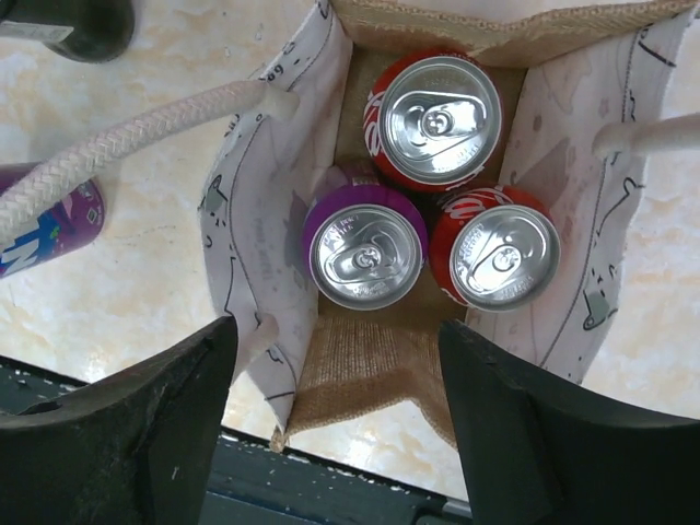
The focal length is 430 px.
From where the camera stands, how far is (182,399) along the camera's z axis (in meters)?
0.097

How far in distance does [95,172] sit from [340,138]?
0.198 m

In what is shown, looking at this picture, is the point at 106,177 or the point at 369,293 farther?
the point at 106,177

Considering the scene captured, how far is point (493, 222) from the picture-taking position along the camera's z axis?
20.0 centimetres

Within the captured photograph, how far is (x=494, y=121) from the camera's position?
0.612 feet

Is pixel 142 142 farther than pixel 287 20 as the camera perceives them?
No

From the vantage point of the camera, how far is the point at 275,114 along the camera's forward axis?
16.6cm

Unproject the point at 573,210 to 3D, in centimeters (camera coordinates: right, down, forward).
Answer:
(10.6, -2.6, 20.3)

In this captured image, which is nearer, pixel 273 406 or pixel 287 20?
pixel 273 406

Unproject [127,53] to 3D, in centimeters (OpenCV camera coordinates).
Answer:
(-15.2, -14.5, 28.9)

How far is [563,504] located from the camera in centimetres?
6.8

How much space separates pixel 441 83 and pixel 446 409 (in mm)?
147

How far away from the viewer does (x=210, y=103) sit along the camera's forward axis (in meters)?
0.137

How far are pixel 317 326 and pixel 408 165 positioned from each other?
0.490ft

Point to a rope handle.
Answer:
(132,136)

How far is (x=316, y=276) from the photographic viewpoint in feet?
0.691

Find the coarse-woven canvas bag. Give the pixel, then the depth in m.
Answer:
(356,377), 0.221 m

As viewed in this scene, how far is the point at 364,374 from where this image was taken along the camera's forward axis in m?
0.223

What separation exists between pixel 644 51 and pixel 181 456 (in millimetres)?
200
